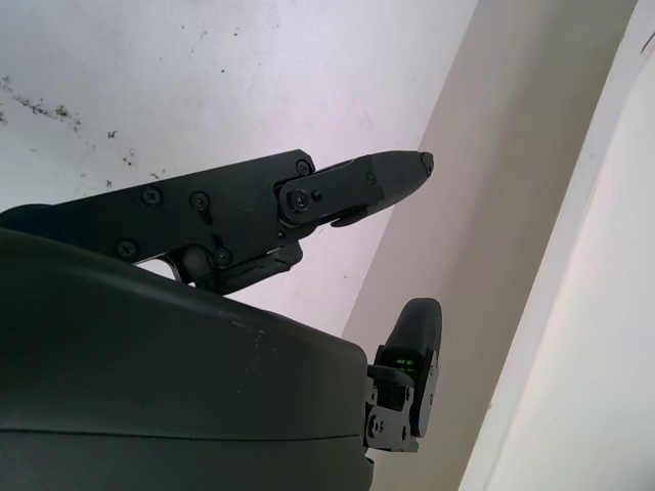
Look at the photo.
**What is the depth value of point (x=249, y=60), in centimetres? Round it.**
~31 centimetres

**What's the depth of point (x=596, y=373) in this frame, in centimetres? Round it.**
~63 centimetres

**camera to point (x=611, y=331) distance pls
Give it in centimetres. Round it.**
~63 centimetres

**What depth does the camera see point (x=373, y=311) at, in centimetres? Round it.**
~67 centimetres

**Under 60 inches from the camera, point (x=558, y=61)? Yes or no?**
yes

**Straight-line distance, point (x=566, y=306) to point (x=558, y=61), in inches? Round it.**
~16 inches

